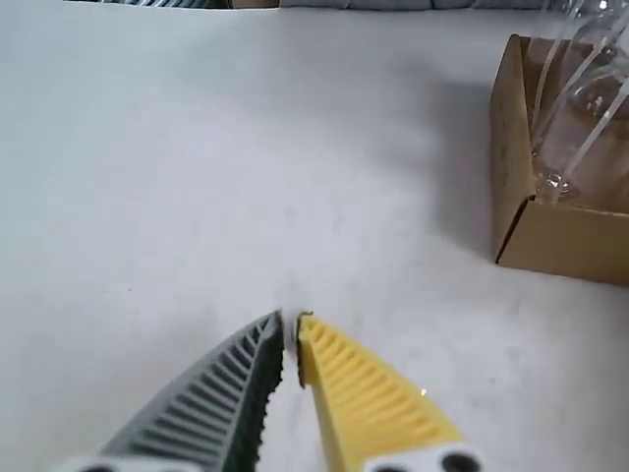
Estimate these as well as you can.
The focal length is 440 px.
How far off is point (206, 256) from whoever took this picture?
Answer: 24.1 cm
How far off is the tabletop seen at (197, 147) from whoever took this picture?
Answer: 29.8 cm
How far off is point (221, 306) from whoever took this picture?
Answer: 22.0 cm
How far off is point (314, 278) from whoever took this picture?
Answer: 22.9 cm
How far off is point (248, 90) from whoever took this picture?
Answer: 33.9 cm
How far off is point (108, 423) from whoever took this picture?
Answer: 18.8 cm
